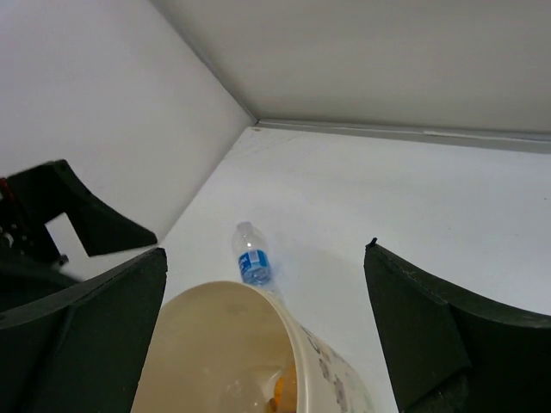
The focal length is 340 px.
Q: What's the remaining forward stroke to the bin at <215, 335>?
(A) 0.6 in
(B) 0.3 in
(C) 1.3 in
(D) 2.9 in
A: D
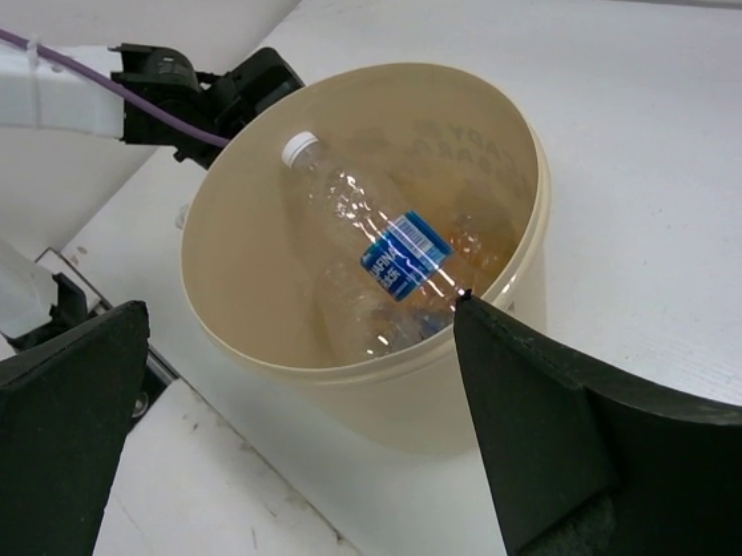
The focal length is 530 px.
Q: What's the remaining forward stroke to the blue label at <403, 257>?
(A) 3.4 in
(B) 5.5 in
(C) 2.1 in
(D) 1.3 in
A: B
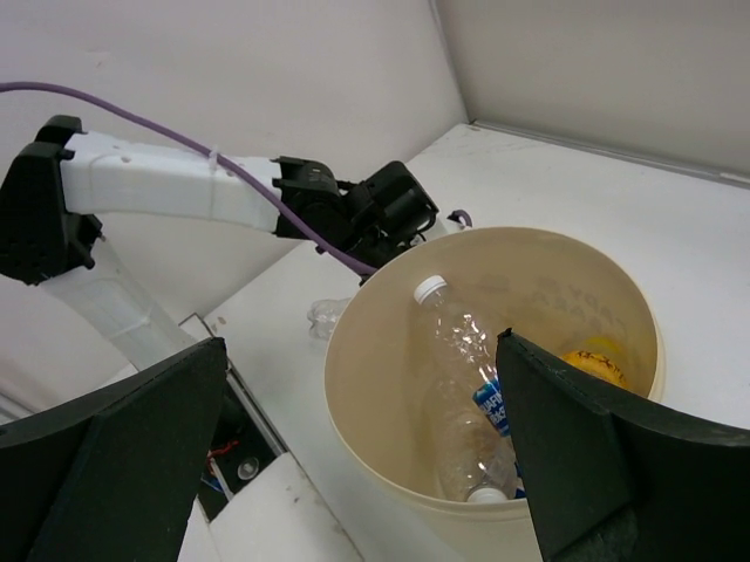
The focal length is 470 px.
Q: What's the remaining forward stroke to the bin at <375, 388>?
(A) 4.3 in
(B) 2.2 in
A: A
